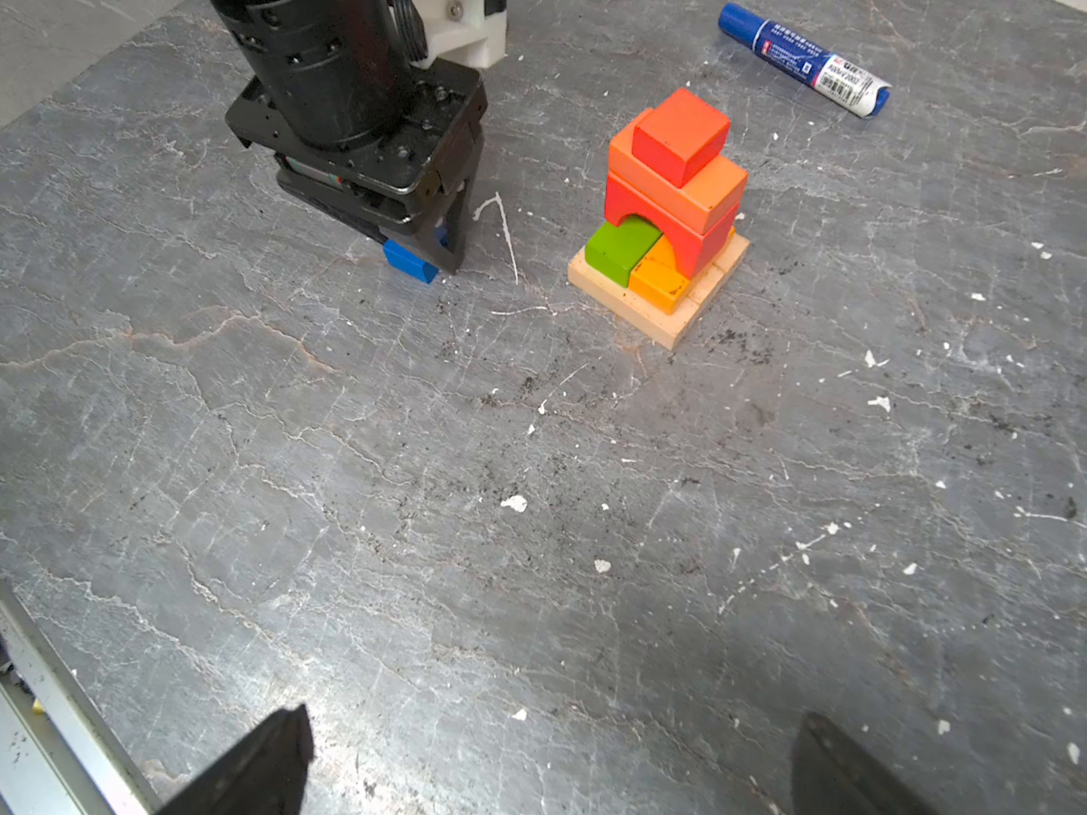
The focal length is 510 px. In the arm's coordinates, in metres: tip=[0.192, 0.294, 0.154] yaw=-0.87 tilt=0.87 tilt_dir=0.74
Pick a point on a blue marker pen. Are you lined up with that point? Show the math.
Blue marker pen: pixel (857, 90)
Where the gripper would land if lowered straight down: (561, 698)
Gap right in the image: about 0.197 m
Gap up in the image: about 0.330 m
Image right, in the arm's axes = (cos(yaw), sin(yaw)) = (cos(-0.87), sin(-0.87)) = (0.645, -0.764)
Image up, in the arm's axes = (-sin(yaw), cos(yaw)) = (0.764, 0.645)
Move = gap right * image right + gap up * image up = 0.197 * (0.645, -0.764) + 0.330 * (0.764, 0.645) = (0.379, 0.062) m
New position = tip + move = (0.192, 0.294) + (0.379, 0.062) = (0.571, 0.356) m
Distance to move = sqrt(0.379^2 + 0.062^2) = 0.384 m
Lined up (within 0.02 m)? 0.384 >= 0.02, so no
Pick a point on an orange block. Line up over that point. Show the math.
Orange block: pixel (680, 137)
Where the gripper would land if lowered straight down: (561, 698)
Gap right in the image: about 0.058 m
Gap up in the image: about 0.211 m
Image right, in the arm's axes = (cos(yaw), sin(yaw)) = (cos(-0.87), sin(-0.87)) = (0.645, -0.764)
Image up, in the arm's axes = (-sin(yaw), cos(yaw)) = (0.764, 0.645)
Move = gap right * image right + gap up * image up = 0.058 * (0.645, -0.764) + 0.211 * (0.764, 0.645) = (0.199, 0.092) m
New position = tip + move = (0.192, 0.294) + (0.199, 0.092) = (0.391, 0.386) m
Distance to move = sqrt(0.199^2 + 0.092^2) = 0.219 m
Lined up already (within 0.02 m)? 0.219 >= 0.02, so no
